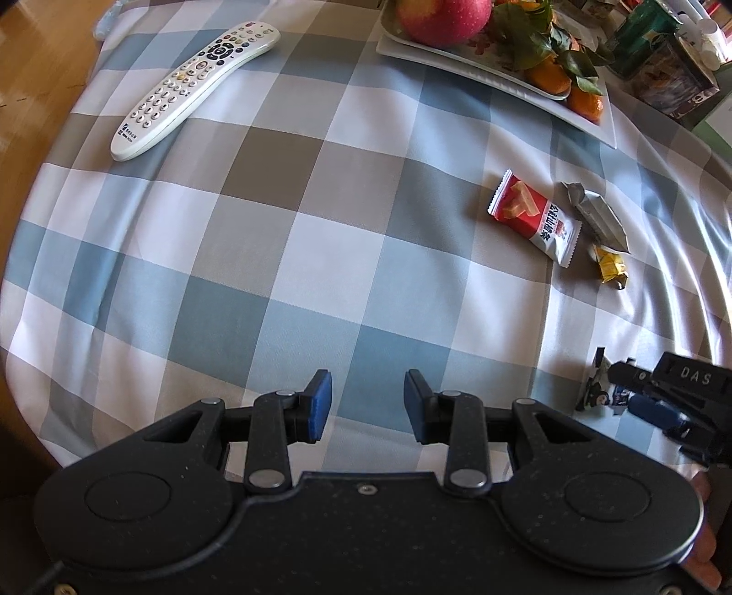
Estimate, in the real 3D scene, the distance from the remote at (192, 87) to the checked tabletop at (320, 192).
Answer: 148 millimeters
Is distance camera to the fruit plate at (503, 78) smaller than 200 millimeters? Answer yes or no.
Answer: no
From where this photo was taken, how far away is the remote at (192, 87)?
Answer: 212 millimeters
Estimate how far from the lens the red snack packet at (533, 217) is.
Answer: 230 millimeters
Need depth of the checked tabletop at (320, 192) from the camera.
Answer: 233 millimeters
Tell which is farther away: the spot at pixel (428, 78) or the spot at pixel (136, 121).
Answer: the spot at pixel (428, 78)
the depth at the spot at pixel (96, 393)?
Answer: 198 millimeters
